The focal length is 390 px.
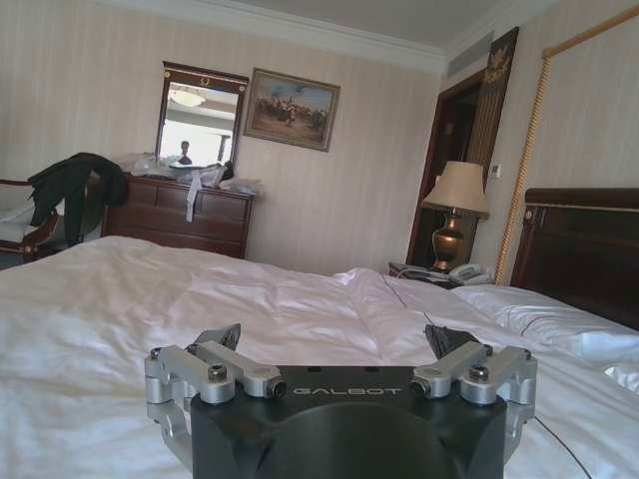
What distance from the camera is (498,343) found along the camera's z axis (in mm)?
987

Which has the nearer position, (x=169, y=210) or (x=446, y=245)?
(x=446, y=245)

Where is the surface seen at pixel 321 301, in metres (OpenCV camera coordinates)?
(0.024, 0.202, 1.337)

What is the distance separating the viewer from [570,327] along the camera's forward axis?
1315 millimetres

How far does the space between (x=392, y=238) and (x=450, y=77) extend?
5.221 ft

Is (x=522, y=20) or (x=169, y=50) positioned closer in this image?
(x=522, y=20)

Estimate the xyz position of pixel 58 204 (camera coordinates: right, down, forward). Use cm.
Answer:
(-185.1, -27.9, 279.4)

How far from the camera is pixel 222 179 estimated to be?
133.60 inches

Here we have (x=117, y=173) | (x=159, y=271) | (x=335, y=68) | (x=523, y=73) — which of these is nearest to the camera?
(x=159, y=271)

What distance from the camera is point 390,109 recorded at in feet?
12.33

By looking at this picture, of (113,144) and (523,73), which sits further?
(113,144)

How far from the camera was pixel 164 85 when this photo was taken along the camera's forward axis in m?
3.45

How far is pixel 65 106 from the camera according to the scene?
11.292ft

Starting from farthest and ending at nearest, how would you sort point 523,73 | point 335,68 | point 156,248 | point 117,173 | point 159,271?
point 335,68 > point 117,173 > point 523,73 > point 156,248 > point 159,271

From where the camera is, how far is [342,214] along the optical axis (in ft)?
12.63

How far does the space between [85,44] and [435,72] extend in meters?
3.20

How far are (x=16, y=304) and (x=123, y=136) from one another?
10.163ft

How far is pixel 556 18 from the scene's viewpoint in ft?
7.28

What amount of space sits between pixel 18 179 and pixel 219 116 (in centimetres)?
188.4

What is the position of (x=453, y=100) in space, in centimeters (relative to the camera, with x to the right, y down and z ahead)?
(127.6, -131.2, 357.5)

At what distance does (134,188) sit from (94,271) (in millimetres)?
2134

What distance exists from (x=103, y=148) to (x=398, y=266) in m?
2.84

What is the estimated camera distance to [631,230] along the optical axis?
150.4cm
